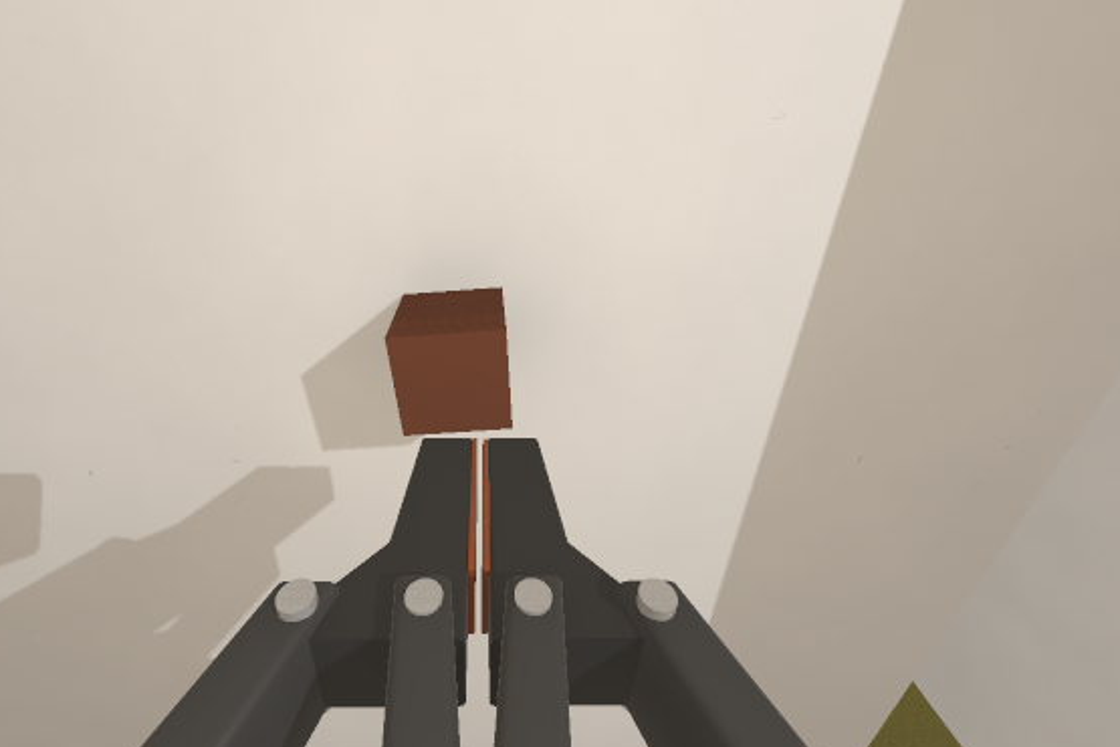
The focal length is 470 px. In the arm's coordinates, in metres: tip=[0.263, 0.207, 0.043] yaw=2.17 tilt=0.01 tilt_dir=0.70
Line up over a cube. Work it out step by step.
Cube: pixel (451, 362)
Going straight down, the gripper lands at: (480, 397)
Gap right in the image: about -0.007 m
Gap up in the image: about 0.010 m
Image right, in the arm's axes = (cos(yaw), sin(yaw)) = (cos(2.17), sin(2.17)) = (-0.564, 0.826)
Image up, in the arm's axes = (-sin(yaw), cos(yaw)) = (-0.826, -0.564)
Move = gap right * image right + gap up * image up = -0.007 * (-0.564, 0.826) + 0.010 * (-0.826, -0.564) = (-0.004, -0.011) m
Target = tip + move = (0.263, 0.207) + (-0.004, -0.011) = (0.259, 0.196) m
Distance to move = sqrt((-0.004)^2 + (-0.011)^2) = 0.012 m
Lined up to begin with (within 0.02 m)? 0.012 < 0.02, so yes
